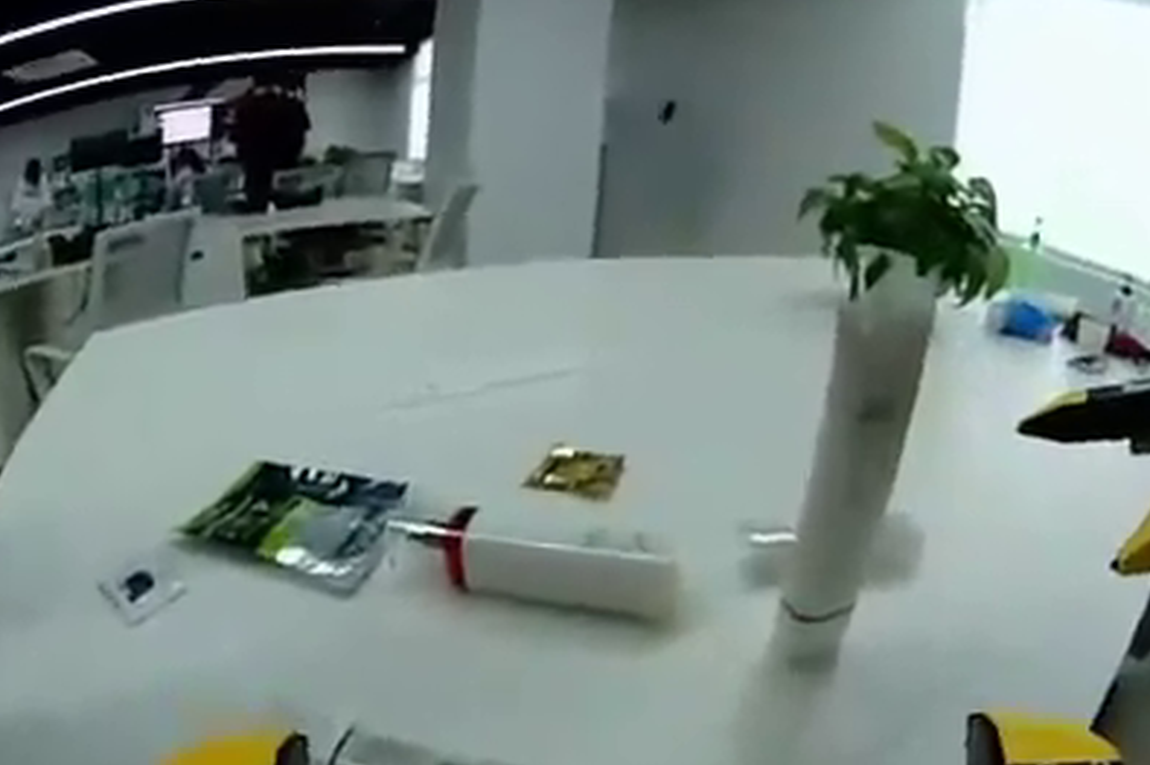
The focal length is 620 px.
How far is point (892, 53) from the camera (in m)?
2.221
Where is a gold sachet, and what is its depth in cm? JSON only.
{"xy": [575, 472], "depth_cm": 46.9}
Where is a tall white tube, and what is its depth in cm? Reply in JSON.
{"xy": [845, 461], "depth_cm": 25.1}
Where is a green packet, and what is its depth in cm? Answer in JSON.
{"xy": [295, 522], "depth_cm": 36.9}
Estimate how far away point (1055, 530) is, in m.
0.435
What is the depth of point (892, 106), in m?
2.310
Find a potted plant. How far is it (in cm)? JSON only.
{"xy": [912, 213], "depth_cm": 90.8}
